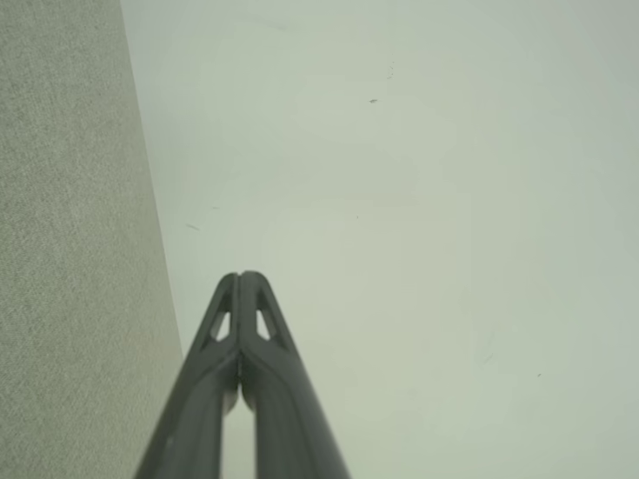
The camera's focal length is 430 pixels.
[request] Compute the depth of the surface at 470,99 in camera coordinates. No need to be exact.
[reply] About 539 mm from the camera.
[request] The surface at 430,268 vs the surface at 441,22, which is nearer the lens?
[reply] The closer one is the surface at 441,22.
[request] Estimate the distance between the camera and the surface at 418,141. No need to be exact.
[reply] 554 mm.
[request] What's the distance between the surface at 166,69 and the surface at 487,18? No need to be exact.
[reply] Straight line: 360 mm.
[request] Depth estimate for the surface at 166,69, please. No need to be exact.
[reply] I'd estimate 487 mm.
